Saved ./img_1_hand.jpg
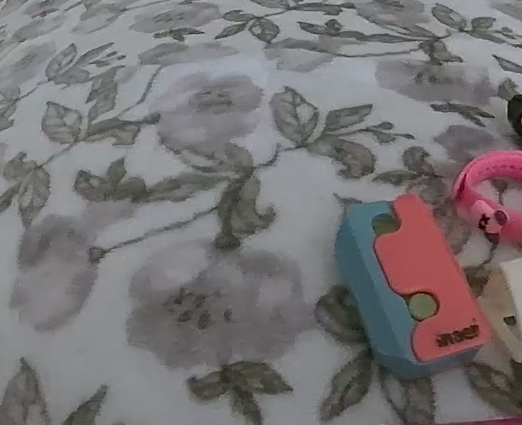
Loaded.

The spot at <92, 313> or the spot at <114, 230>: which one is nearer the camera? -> The spot at <92, 313>
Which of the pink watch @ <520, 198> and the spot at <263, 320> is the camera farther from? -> The pink watch @ <520, 198>
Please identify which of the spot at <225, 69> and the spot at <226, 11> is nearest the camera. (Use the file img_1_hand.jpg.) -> The spot at <225, 69>
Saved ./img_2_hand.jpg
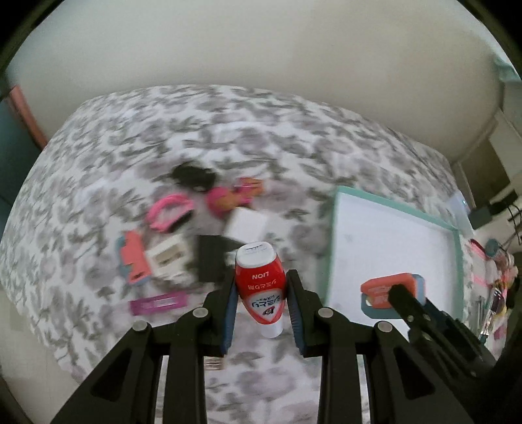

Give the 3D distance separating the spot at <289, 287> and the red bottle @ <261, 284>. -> 1.7 cm
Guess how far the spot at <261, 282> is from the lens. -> 10.1 cm
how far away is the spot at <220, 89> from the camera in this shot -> 40.4 cm
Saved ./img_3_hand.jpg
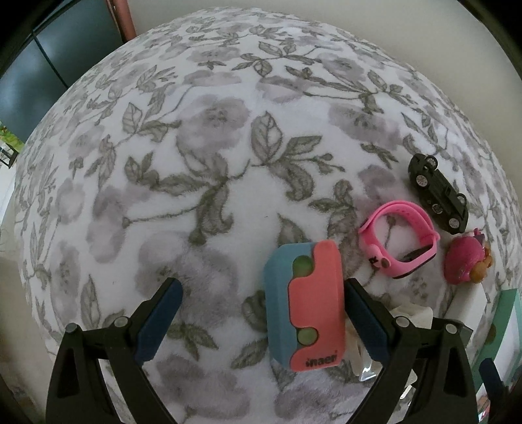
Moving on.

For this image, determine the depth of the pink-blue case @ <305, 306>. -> 9.3 cm
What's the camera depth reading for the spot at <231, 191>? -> 13.1 cm
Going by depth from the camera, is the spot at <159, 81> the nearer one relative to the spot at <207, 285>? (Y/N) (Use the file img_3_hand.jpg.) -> N
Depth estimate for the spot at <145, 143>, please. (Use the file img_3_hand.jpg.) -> 14.5 cm
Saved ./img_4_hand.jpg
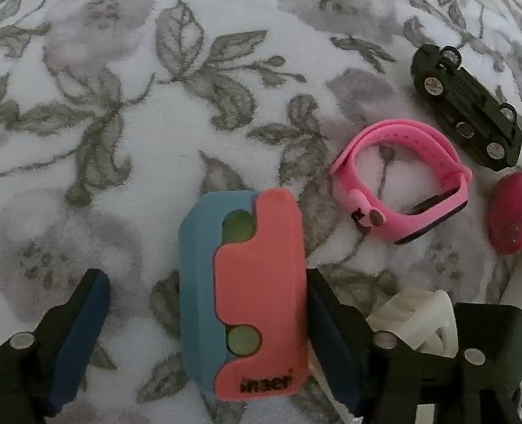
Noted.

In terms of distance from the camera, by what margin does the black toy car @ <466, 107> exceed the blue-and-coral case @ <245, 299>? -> 3.2 cm
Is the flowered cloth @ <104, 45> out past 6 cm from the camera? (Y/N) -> Y
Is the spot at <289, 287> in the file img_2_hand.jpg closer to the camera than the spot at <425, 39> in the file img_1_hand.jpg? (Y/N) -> Y
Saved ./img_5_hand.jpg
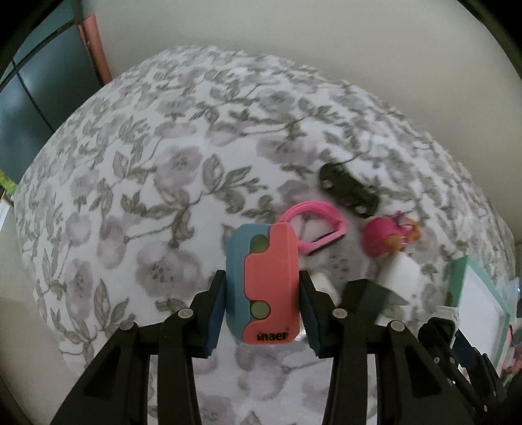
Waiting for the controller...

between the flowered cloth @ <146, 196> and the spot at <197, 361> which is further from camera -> The flowered cloth @ <146, 196>
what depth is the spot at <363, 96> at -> 31.1 cm
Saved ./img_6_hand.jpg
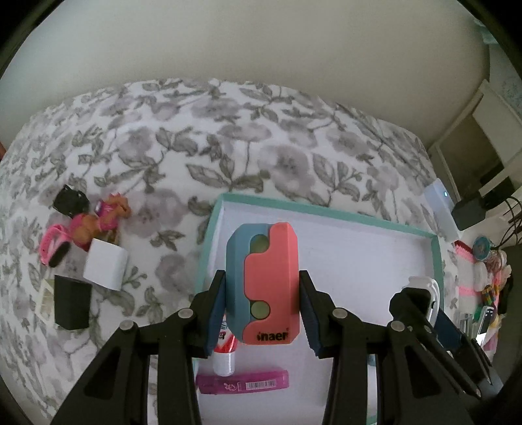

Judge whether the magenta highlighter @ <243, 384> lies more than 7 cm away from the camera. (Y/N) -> Y
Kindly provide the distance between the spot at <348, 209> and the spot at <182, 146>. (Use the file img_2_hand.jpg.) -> 29.9 cm
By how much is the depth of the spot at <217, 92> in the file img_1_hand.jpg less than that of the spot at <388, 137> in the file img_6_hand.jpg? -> 4.4 cm
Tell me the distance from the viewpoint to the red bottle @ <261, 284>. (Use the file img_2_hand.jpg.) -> 10.1 cm
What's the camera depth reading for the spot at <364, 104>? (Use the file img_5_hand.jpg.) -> 29.8 cm
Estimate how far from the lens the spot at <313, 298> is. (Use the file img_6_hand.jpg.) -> 8.9 cm
